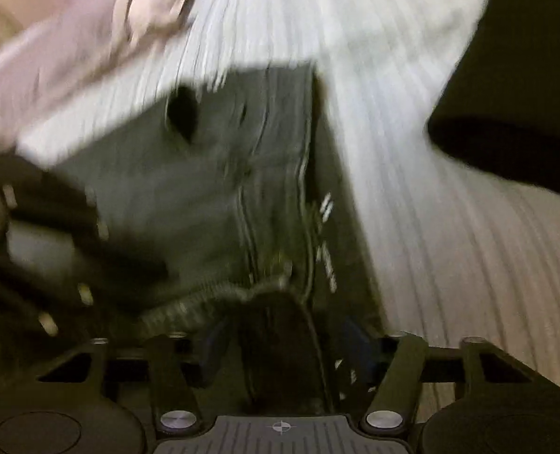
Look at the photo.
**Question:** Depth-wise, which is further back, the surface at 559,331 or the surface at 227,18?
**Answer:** the surface at 227,18

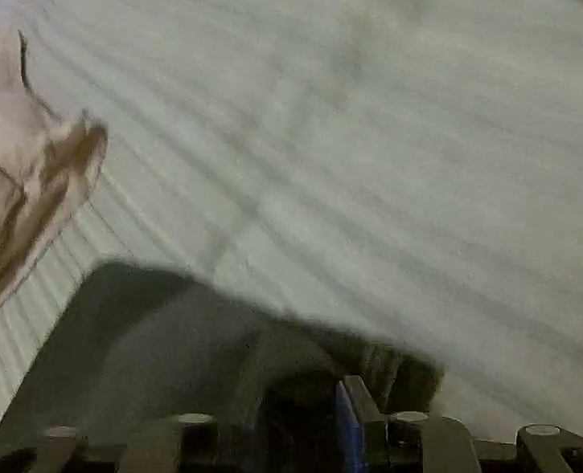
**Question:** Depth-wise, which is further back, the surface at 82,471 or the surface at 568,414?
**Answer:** the surface at 568,414

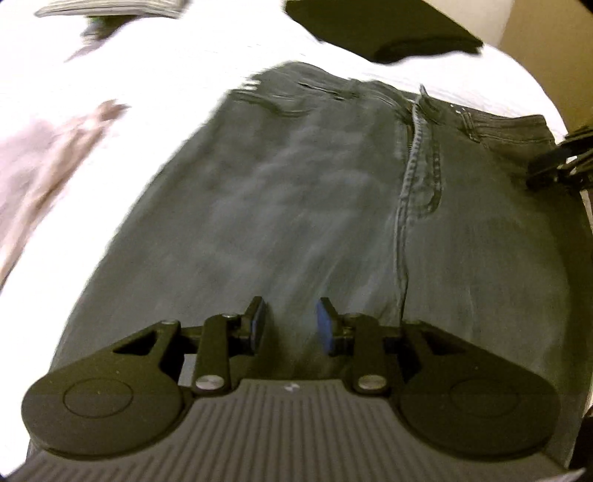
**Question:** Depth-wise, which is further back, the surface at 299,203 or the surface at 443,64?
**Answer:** the surface at 443,64

